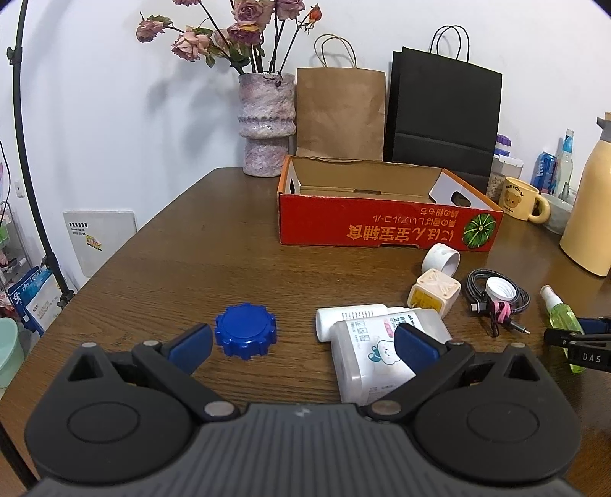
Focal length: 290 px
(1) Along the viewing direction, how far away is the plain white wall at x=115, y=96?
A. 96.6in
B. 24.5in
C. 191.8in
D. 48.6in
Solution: B
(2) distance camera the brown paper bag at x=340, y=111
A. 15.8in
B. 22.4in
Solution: B
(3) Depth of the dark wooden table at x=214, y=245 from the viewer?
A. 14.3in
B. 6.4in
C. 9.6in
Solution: A
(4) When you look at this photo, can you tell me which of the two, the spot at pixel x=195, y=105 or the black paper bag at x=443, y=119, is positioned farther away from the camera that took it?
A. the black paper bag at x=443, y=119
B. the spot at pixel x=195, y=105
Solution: B
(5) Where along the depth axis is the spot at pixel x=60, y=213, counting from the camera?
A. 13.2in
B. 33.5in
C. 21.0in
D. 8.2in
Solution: B
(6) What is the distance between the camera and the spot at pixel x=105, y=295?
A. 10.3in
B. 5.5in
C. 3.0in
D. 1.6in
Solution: A
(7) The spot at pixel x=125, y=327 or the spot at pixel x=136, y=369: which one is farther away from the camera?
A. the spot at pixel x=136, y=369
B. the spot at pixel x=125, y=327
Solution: B
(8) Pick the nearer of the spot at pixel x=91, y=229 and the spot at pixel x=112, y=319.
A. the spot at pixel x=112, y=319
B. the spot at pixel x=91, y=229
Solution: A
